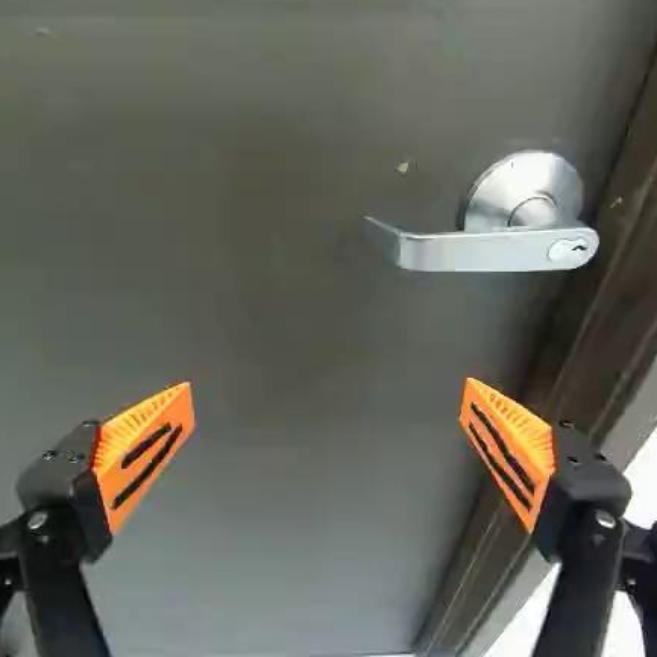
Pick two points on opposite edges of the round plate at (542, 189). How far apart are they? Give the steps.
Physical size ≈ 8.2 cm
Edges: (469, 193), (583, 187)
Size in the image = √((583 - 469)² + (193 - 187)²) = 114 px
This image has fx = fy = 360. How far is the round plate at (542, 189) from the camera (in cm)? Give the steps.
Distance from the camera = focal length × physical size / size in the image = 360 × 8.2 / 114 = 25.9 cm
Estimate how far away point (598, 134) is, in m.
0.245
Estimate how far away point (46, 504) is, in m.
0.104
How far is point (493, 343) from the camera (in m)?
0.339
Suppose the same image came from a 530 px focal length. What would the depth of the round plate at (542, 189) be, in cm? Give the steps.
Distance from the camera = focal length × physical size / size in the image = 530 × 8.2 / 114 = 38.1 cm
